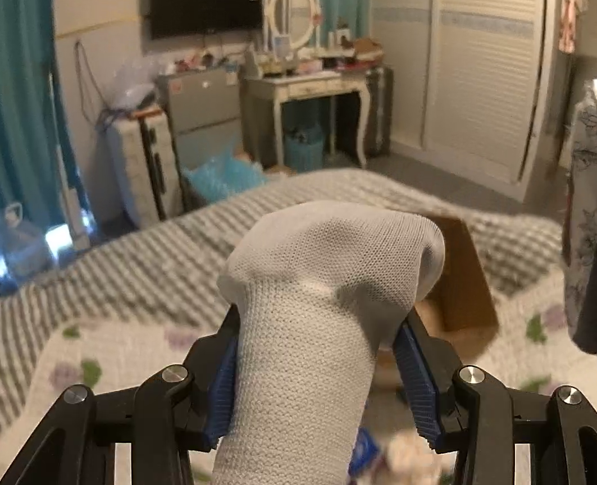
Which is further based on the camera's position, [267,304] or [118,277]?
[118,277]

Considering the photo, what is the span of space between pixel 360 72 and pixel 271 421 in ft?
7.72

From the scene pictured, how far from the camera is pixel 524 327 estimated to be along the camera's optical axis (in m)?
0.38

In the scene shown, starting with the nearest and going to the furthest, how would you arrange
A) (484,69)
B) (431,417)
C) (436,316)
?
(431,417), (436,316), (484,69)

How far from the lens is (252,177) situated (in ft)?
5.08

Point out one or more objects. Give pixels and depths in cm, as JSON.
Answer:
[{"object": "white sock", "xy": [324, 326], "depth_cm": 9.1}, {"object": "floral quilt", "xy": [60, 377], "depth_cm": 31.4}, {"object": "grey striped sheet", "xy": [100, 259], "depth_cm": 49.1}, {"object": "brown cardboard box", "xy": [465, 287], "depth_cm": 37.9}]

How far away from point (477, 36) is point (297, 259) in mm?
2378

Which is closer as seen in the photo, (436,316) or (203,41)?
(436,316)

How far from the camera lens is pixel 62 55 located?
134.3 centimetres

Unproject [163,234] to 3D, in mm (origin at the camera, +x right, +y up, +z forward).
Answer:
(-229, 11, 557)

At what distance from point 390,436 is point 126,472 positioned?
0.27 meters

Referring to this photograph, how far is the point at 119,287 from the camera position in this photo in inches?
17.13

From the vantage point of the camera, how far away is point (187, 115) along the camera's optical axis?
1.61 m

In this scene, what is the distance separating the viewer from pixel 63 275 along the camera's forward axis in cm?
45.4

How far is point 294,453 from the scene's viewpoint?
7.3cm

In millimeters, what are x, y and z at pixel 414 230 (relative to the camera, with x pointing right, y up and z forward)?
(38, 4, 109)

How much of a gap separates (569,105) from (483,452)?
341.3 cm

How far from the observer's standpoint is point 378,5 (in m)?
2.21
